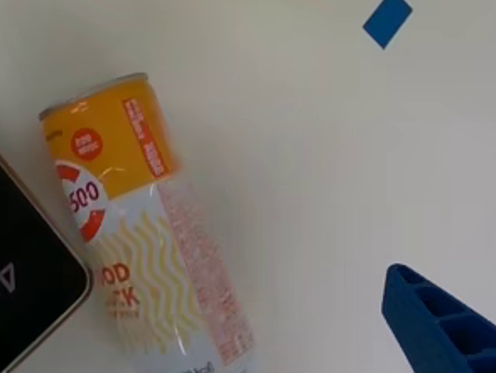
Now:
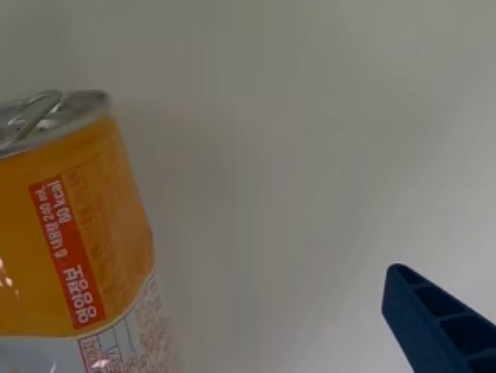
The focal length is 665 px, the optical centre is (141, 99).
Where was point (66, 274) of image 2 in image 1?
[145, 148]
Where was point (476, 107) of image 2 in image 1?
[349, 96]
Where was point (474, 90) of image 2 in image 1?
[345, 86]
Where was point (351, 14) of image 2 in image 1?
[264, 47]
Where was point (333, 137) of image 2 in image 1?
[270, 118]
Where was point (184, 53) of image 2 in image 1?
[175, 73]
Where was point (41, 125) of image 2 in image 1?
[116, 81]
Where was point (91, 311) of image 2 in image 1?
[161, 168]
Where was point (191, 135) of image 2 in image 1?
[187, 121]
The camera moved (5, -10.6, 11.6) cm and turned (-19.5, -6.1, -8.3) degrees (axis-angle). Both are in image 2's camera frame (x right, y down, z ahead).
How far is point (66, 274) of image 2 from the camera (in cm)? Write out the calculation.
In image 1: (145, 148)
Lens distortion: small
With the camera's turn undone = (145, 148) rotated by (19.5, 6.1, 8.3) degrees = (227, -77)
Shift in y = -77 - 274 = -351 px
Pixels from centre = -77 - 99 = -176 px
Depth = (focal length * move down - pixels from centre * move ahead) / shift = (665 * (-10.6) - (-176) * 11.6) / (-351) = (-7049 - (-2041.6)) / (-351) = -5007.4 / (-351) = 14.3 cm
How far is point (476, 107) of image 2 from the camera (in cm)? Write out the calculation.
In image 1: (349, 96)
Lens distortion: small
With the camera's turn undone = (349, 96) rotated by (19.5, 6.1, 8.3) degrees = (460, -105)
Shift in y = -105 - 107 = -212 px
Pixels from centre = -105 - 99 = -204 px
Depth = (focal length * move down - pixels from centre * move ahead) / shift = (665 * (-10.6) - (-204) * 11.6) / (-212) = (-7049 - (-2366.4)) / (-212) = -4682.6 / (-212) = 22.1 cm
